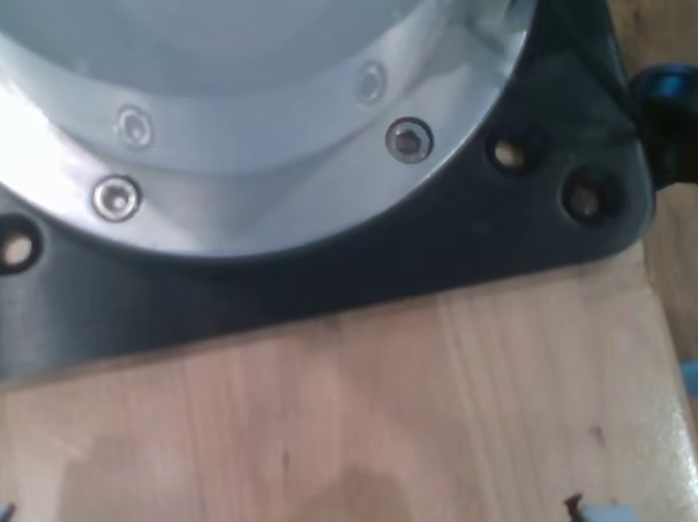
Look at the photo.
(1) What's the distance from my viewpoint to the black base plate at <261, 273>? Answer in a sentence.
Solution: The camera is 16.5 cm from the black base plate at <261, 273>.
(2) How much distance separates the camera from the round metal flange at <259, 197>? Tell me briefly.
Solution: Estimated at 15.1 cm.
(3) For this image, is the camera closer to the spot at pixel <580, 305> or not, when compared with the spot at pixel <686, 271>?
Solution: yes
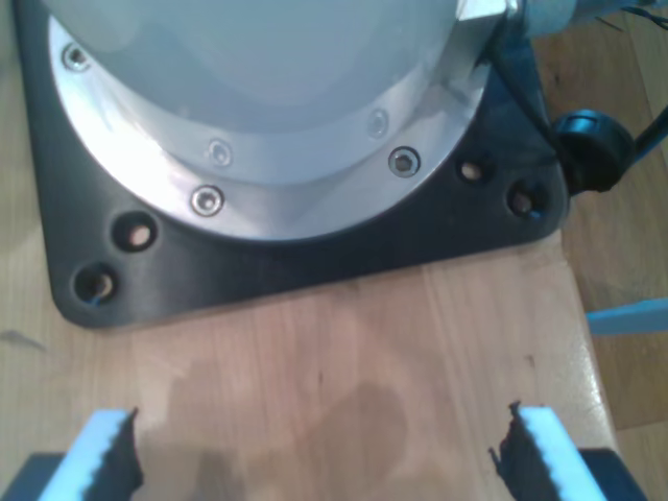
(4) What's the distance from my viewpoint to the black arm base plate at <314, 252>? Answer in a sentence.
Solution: The camera is 16.5 cm from the black arm base plate at <314, 252>.
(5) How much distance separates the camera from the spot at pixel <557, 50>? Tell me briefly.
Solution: Estimated at 104.1 cm.
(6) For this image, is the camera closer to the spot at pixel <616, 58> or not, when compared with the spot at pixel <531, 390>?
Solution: no
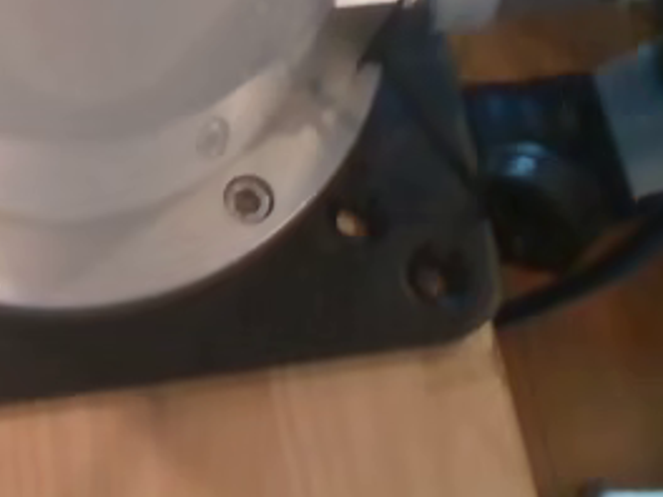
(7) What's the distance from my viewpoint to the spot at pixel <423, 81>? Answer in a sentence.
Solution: The camera is 27.7 cm from the spot at pixel <423, 81>.
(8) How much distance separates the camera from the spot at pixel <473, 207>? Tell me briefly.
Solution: Estimated at 28.4 cm.
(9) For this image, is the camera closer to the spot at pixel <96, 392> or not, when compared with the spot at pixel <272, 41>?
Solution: no
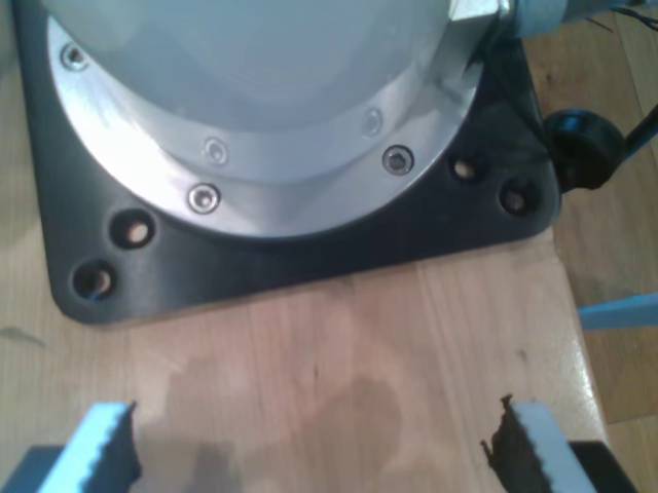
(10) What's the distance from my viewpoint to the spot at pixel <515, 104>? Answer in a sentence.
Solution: The camera is 18.1 cm from the spot at pixel <515, 104>.
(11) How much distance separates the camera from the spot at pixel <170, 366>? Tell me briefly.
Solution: Estimated at 17.7 cm.
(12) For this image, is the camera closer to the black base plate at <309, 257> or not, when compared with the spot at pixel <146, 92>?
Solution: no
